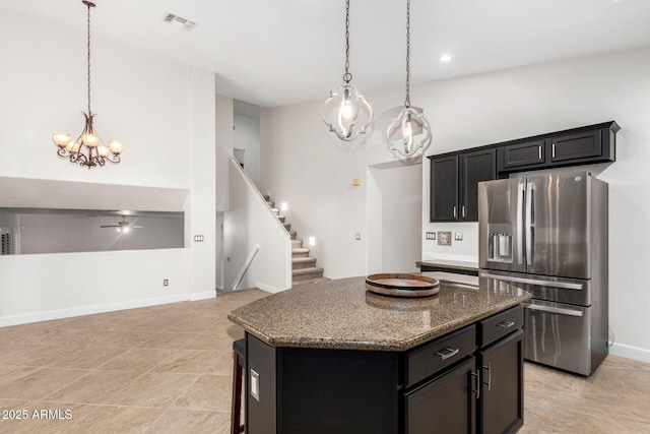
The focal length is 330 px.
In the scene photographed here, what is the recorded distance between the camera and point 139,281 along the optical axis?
4.77 m

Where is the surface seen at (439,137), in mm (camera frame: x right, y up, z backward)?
(1644, 1140, -4797)

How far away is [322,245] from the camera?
6.50 metres

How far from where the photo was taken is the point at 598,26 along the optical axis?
308 cm

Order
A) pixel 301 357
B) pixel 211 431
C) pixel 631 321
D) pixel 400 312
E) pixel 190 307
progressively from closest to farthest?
pixel 301 357 < pixel 400 312 < pixel 211 431 < pixel 631 321 < pixel 190 307

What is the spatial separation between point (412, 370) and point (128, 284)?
460 centimetres

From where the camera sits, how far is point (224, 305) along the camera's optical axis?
4.91 metres

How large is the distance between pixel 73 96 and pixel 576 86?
589 cm

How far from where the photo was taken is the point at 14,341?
3463mm

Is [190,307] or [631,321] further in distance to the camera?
[190,307]

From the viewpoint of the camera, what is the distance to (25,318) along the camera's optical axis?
400cm

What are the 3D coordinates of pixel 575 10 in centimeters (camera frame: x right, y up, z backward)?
(221, 182, -294)

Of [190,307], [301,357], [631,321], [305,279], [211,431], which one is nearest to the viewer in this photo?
[301,357]

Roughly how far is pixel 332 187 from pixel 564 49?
387cm

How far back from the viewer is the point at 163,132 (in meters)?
4.90

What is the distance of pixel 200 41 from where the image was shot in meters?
4.23

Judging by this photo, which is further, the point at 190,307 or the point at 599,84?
the point at 190,307

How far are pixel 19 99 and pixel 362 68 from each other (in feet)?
13.8

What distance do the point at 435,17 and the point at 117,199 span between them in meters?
4.76

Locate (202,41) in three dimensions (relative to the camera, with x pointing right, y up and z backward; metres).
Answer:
(-1.55, 2.23, -4.23)

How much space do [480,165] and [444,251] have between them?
1.34 meters

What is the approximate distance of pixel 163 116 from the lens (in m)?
4.90

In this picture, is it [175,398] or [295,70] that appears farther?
[295,70]
